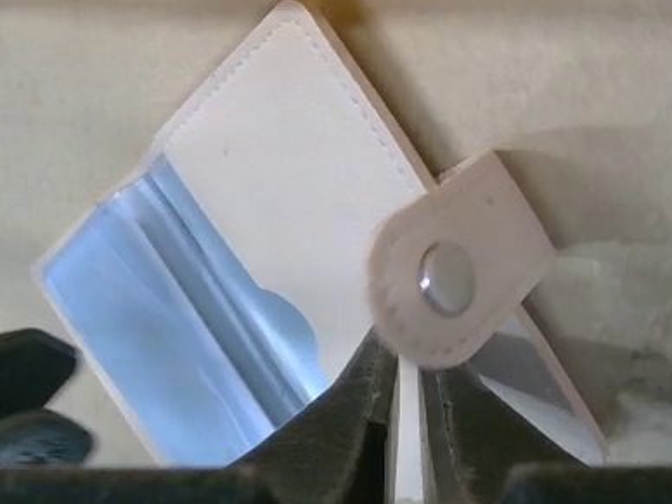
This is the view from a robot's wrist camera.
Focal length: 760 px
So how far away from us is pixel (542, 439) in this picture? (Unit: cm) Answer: 8.5
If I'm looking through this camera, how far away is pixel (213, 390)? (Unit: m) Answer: 0.204
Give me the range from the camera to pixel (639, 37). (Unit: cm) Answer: 10.7
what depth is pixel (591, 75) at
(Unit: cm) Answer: 11.4
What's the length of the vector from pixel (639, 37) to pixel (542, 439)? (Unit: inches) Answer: 2.4
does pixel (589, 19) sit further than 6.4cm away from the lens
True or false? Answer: true
